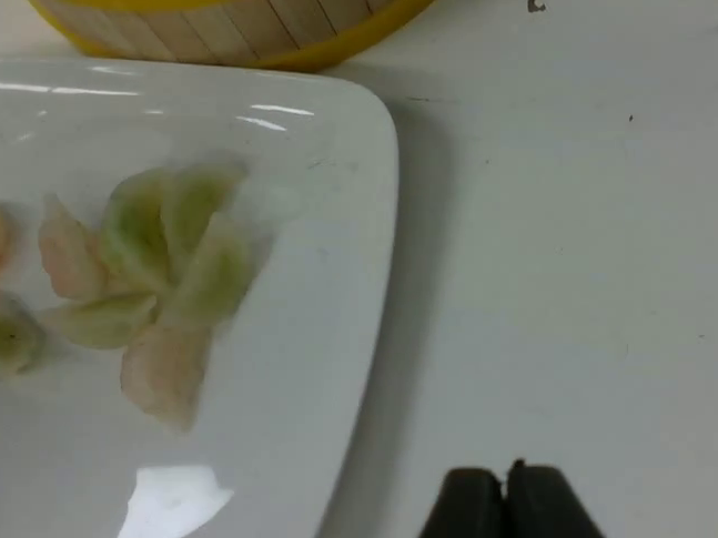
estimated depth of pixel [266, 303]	41.3 cm
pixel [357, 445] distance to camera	38.3 cm
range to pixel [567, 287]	38.0 cm
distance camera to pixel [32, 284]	44.9 cm
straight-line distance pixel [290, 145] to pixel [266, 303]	6.9 cm
